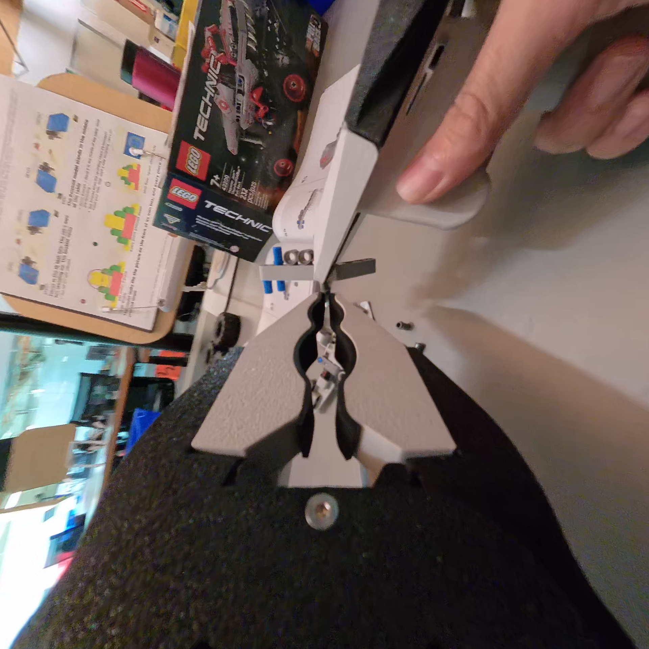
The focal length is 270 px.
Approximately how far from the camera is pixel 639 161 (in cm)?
11.1

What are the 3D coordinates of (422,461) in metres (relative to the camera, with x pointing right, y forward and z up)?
(0.023, 0.062, -0.032)

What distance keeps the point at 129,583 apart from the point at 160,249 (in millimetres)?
447

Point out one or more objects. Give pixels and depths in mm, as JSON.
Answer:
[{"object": "beam", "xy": [354, 268], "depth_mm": 143}, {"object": "picture board", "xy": [80, 196], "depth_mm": 385}, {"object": "Lego box", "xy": [239, 123], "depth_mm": 318}]

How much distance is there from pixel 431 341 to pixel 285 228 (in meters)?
0.226

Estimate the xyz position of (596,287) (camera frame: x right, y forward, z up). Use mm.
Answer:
(115, 115, 15)

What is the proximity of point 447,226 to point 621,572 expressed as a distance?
0.140 m

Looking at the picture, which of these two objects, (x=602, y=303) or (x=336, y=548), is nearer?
(x=336, y=548)

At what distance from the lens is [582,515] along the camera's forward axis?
0.107 meters

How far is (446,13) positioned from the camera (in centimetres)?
8.3

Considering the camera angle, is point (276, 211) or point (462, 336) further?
point (276, 211)

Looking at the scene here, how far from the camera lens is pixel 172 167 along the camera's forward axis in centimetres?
29.1

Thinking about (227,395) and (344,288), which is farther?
(344,288)

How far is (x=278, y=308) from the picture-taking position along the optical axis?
32.5 cm

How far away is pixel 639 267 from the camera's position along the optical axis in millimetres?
106

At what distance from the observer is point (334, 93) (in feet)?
1.040

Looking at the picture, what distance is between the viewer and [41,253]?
38.7 centimetres

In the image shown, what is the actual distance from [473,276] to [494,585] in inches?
5.72
